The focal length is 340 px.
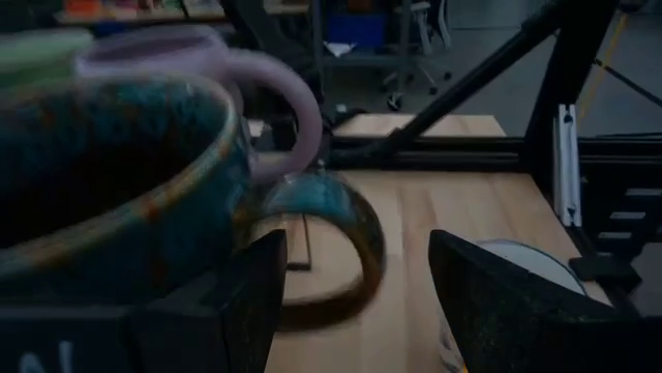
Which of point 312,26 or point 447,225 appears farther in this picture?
point 312,26

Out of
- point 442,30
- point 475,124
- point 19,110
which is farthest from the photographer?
point 442,30

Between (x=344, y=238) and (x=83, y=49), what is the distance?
0.304 meters

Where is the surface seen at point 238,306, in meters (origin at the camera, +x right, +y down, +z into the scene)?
(-0.019, 0.023, 0.065)

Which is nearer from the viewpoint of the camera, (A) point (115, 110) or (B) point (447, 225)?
(A) point (115, 110)

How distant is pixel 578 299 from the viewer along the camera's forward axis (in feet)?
0.208

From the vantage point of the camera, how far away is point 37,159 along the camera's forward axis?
0.126 metres

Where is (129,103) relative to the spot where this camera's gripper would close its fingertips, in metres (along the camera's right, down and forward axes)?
(-0.086, -0.051, 0.015)

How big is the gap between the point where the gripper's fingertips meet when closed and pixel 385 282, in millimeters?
263

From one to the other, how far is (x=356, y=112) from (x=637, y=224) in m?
0.503

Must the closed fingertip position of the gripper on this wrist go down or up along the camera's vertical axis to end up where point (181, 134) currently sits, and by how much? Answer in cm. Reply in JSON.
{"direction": "up", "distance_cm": 4.0}

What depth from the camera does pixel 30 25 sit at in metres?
0.359

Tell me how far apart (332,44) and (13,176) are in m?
2.821

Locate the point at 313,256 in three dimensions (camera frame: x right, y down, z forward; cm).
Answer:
(-2.3, 7.7, 38.8)

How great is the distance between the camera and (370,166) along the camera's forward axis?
0.515m

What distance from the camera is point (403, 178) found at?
0.502 meters

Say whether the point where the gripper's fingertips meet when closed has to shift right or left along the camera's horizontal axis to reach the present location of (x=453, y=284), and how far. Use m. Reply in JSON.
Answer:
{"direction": "right", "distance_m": 0.022}

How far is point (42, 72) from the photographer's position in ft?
0.597

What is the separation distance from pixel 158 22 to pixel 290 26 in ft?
2.996

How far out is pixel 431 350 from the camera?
0.297 metres

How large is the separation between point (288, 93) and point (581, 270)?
1.173 feet

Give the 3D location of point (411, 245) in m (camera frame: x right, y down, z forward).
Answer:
(0.092, 0.065, 0.397)

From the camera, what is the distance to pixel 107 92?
0.123m

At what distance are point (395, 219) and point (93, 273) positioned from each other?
0.389m

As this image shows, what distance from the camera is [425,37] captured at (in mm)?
2734

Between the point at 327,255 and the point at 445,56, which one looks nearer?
the point at 327,255

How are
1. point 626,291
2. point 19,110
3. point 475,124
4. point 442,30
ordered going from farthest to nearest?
1. point 442,30
2. point 475,124
3. point 626,291
4. point 19,110
